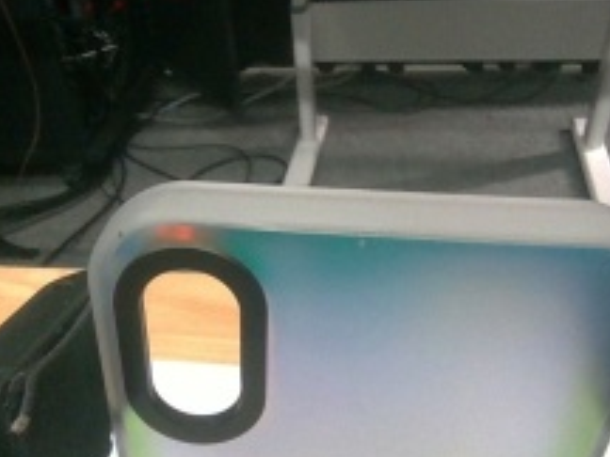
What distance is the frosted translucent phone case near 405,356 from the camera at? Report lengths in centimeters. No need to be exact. It's about 7 cm away.
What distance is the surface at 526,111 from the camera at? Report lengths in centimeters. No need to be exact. It's about 185 cm away.
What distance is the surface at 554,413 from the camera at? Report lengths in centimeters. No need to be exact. It's about 8 cm away.
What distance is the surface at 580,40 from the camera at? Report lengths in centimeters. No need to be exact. It's about 152 cm away.
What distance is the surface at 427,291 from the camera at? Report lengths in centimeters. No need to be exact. It's about 7 cm away.
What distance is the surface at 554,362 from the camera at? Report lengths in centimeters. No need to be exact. It's about 7 cm away.
